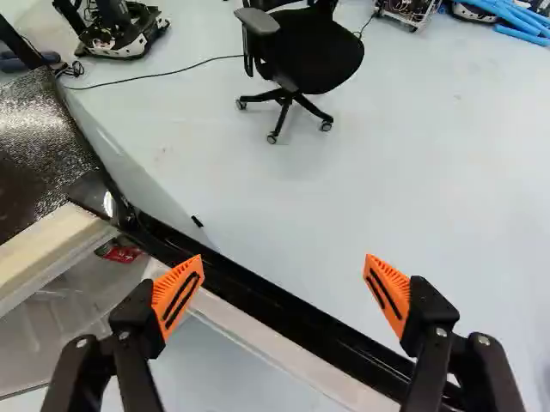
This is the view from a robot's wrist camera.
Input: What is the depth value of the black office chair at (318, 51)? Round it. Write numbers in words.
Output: Ninety-eight centimetres
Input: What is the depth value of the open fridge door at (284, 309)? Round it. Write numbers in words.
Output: Twenty-two centimetres
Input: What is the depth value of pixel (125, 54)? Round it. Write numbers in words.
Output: One hundred fifty-seven centimetres
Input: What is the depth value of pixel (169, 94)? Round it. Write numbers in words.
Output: One hundred fifty centimetres
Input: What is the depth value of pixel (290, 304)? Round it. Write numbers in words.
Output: Twenty-three centimetres
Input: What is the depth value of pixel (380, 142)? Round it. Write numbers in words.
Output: One hundred thirty-six centimetres
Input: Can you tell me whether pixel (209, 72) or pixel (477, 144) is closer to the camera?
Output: Pixel (477, 144)
